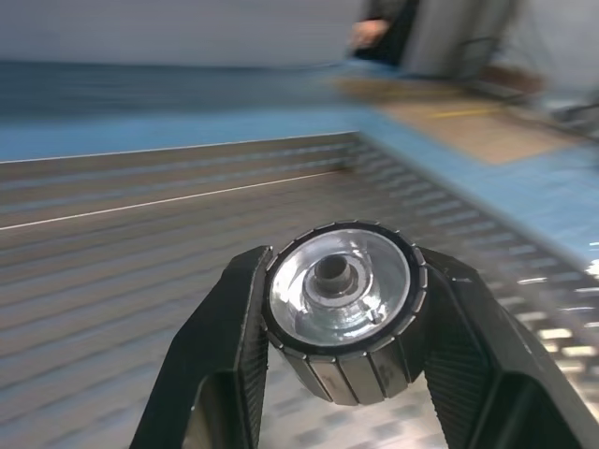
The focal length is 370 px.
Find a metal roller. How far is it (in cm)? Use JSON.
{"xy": [343, 312], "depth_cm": 7.8}
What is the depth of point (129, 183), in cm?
25.1
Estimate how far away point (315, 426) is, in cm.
15.3
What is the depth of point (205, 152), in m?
0.27
